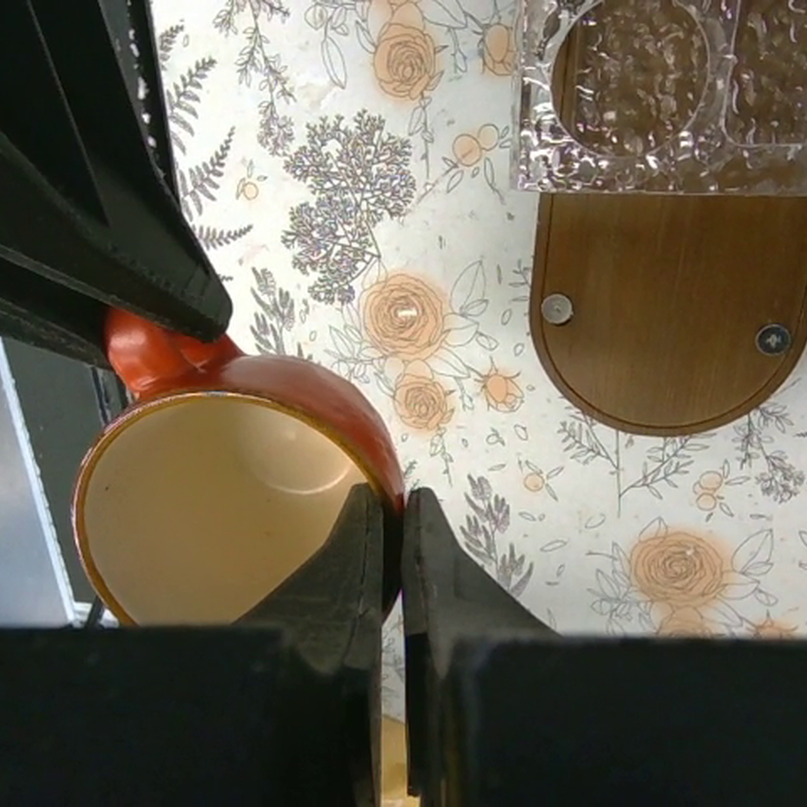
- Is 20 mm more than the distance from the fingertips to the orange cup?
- No
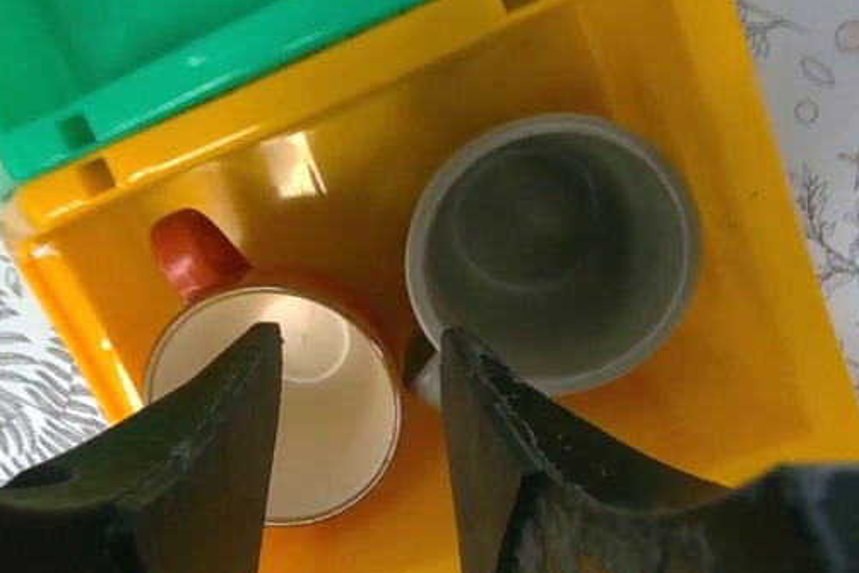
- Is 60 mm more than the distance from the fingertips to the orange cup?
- Yes
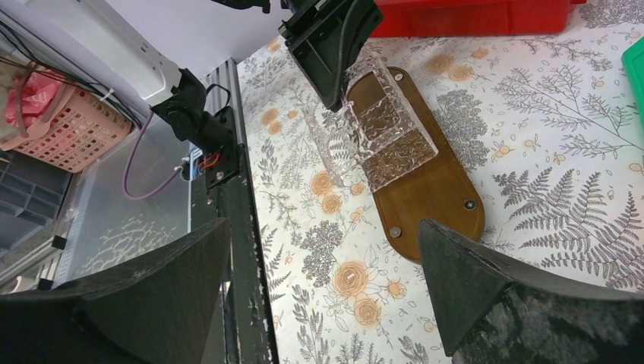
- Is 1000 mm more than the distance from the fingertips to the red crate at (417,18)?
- Yes
